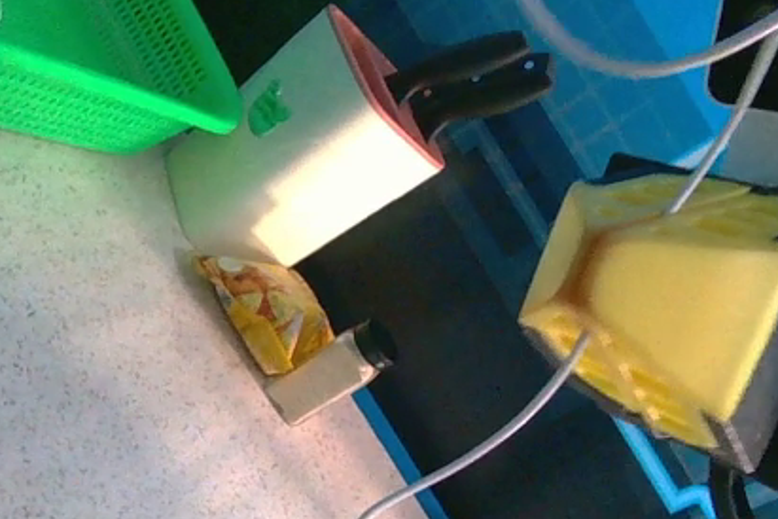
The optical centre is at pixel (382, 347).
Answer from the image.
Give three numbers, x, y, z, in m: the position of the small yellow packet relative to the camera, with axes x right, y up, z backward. [-0.082, 0.023, -0.588]
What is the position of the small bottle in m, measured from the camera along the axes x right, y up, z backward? [-0.018, -0.004, -0.578]
